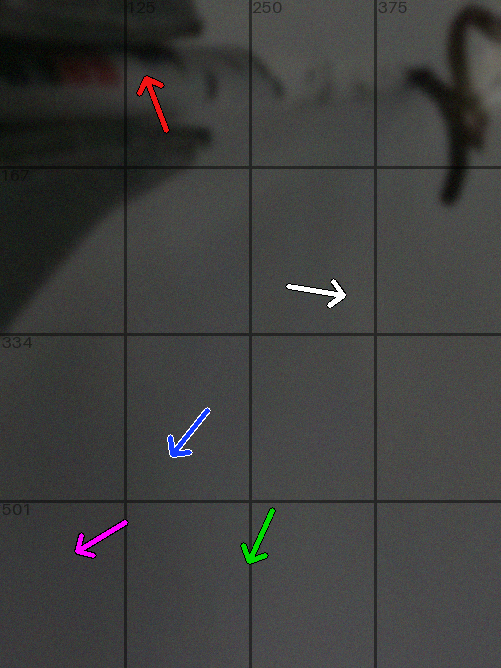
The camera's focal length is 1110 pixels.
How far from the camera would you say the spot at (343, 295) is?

180 millimetres

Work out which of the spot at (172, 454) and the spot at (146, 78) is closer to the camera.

the spot at (146, 78)

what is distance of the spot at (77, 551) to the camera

193 millimetres

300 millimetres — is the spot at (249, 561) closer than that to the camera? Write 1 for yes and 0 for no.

1

